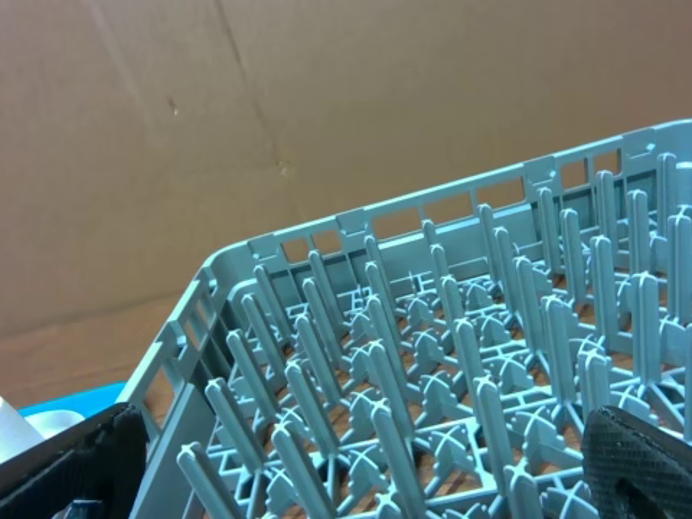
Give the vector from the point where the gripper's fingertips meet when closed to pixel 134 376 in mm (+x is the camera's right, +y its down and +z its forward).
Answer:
(-141, 42, 215)

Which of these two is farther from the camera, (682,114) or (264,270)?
(682,114)

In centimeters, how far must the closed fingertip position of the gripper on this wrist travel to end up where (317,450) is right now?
26.6

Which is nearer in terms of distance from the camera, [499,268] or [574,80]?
[499,268]

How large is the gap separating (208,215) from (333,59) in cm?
26.1

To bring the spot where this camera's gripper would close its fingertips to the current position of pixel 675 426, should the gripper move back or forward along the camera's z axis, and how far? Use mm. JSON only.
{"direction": "forward", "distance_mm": 174}

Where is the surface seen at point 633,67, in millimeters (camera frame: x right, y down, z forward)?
(327, -219, 513)

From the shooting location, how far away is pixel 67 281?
0.702 metres

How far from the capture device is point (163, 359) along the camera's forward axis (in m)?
0.338

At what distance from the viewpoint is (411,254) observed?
0.471m

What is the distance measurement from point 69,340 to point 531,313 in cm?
61.6

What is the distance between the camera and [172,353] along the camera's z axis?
0.354m

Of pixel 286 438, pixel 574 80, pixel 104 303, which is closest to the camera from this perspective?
pixel 286 438

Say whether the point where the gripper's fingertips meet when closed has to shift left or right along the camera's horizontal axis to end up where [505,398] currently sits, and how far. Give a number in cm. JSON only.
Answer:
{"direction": "right", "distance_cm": 11.0}

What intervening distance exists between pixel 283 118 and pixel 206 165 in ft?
0.389

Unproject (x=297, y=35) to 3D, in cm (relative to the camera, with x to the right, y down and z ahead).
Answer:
(-5.4, -25.5, 53.1)

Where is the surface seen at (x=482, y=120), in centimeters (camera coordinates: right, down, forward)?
(16.4, -16.7, 55.3)

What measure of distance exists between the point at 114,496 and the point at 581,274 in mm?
380

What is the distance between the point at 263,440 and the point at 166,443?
8.0 centimetres

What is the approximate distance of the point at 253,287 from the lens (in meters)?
0.489

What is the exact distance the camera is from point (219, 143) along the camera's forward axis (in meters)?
0.592

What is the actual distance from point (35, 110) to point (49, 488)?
0.665 m

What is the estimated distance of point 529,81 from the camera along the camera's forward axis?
0.530 m

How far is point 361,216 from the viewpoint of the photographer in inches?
18.25

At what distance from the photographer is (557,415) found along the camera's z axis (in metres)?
0.299

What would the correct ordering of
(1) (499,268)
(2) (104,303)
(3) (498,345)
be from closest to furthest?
(3) (498,345), (1) (499,268), (2) (104,303)

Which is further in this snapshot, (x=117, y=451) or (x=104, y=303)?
(x=104, y=303)
